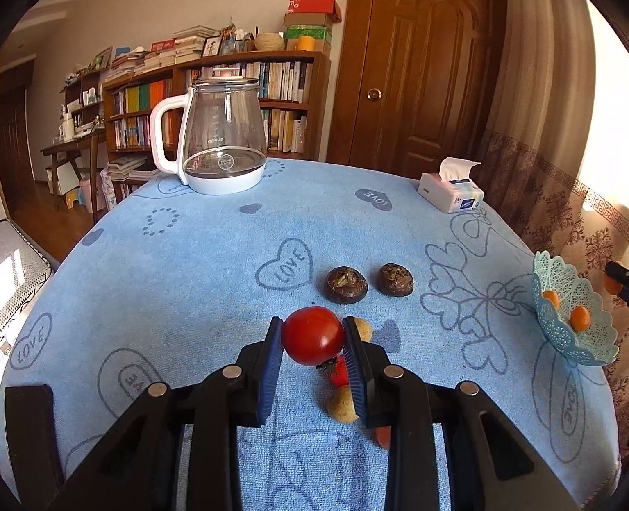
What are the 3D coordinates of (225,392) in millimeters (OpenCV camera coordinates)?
(-28, 42, 67)

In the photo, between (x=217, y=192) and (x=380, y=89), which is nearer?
(x=217, y=192)

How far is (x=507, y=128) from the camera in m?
0.715

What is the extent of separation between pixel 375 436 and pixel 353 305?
0.418ft

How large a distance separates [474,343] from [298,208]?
0.289 metres

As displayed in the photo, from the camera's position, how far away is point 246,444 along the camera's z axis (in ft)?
0.415

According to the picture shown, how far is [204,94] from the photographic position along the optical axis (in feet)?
0.972

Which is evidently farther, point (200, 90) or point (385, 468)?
point (200, 90)

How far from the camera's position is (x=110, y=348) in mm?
153

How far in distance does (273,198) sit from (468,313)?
0.313m

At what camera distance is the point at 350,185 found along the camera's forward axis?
1.504 feet

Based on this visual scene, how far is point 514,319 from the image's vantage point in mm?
237

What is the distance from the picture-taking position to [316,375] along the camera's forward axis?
0.178 meters

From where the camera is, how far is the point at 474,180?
0.984m

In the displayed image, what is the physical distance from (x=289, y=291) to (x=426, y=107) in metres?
1.292

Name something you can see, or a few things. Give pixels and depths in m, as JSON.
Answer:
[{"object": "tomato", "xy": [313, 335], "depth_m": 0.107}]

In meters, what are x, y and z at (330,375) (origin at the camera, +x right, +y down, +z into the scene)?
(0.011, 0.087, 0.168)

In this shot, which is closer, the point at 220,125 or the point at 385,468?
the point at 385,468
